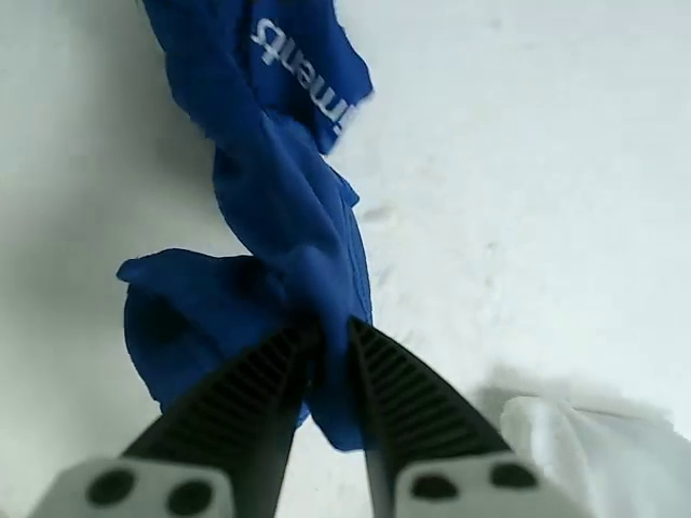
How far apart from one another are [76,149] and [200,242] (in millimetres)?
80

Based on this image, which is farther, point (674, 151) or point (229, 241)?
point (674, 151)

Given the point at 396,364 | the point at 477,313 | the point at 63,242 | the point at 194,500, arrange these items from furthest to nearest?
the point at 477,313 → the point at 63,242 → the point at 396,364 → the point at 194,500

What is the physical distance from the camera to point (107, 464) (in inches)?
2.95

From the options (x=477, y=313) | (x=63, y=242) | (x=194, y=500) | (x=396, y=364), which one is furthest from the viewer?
(x=477, y=313)

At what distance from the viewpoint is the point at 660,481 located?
273 mm

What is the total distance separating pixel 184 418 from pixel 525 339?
0.259 meters

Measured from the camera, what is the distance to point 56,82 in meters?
0.258

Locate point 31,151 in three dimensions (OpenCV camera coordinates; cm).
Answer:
(-17.1, -5.7, 25.8)

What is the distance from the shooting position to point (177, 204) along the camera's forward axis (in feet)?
0.889

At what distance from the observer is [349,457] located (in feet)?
0.969

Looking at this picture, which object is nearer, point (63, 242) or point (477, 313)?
point (63, 242)

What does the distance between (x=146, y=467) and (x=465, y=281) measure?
24.8cm

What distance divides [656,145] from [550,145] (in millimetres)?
75

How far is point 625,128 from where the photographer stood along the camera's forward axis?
12.28 inches

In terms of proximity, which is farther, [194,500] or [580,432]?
[580,432]

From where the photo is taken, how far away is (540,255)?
0.308 metres

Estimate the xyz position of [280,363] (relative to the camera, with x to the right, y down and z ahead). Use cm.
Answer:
(-1.8, 2.4, 11.3)

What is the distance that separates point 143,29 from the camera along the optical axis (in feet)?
0.862

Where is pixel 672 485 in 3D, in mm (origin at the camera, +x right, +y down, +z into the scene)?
(178, 128, 274)

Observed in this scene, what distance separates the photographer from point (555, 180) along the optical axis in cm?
30.6

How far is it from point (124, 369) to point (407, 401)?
0.223 metres
